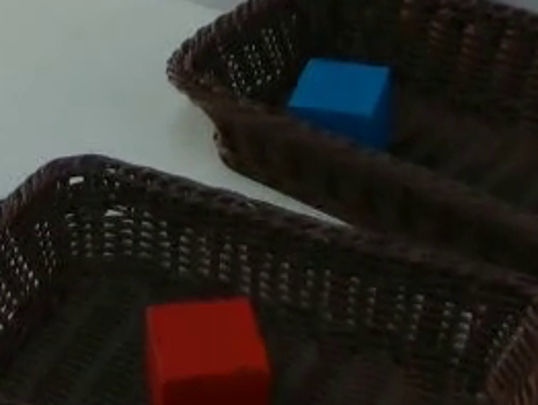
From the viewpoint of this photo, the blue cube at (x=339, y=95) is 72 cm away.
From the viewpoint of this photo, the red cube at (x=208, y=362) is 55 cm away.
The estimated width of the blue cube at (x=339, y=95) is 6 cm.
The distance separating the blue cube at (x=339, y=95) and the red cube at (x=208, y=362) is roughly 23 cm.
